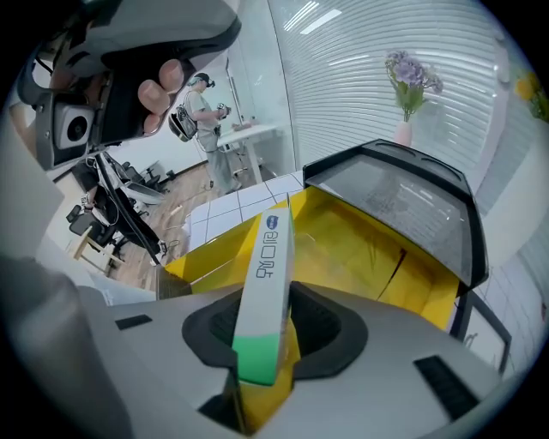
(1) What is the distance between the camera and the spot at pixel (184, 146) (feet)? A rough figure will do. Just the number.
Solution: 9
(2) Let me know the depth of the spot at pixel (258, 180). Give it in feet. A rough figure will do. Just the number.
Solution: 5
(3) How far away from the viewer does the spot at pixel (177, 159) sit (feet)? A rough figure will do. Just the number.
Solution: 9
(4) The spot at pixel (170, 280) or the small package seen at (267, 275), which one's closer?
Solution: small package seen at (267, 275)
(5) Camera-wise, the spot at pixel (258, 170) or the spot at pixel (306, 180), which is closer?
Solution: spot at pixel (306, 180)
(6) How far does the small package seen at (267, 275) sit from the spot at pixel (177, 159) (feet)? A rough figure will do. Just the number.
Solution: 13
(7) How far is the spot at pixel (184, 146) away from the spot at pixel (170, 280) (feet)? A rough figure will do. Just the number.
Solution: 13
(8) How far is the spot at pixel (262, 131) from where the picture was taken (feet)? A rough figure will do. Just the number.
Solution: 4
